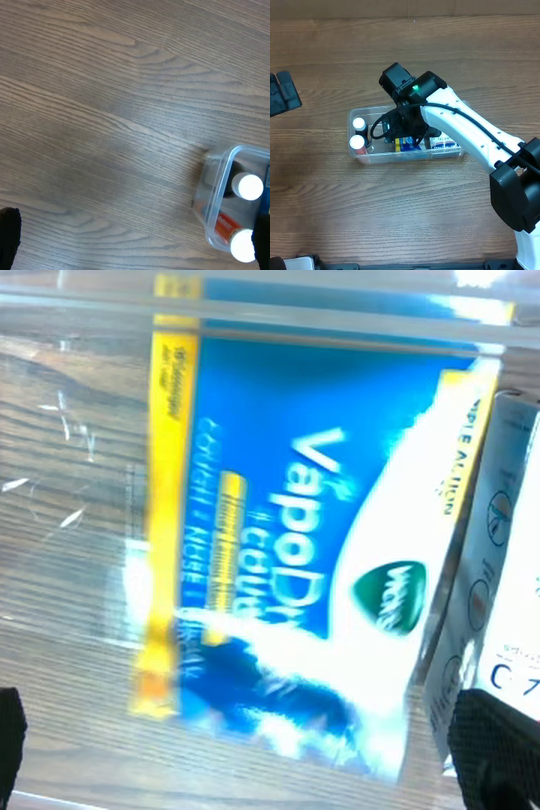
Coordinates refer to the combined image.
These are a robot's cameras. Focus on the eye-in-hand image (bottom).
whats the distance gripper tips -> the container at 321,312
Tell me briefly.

approx 0.114 m

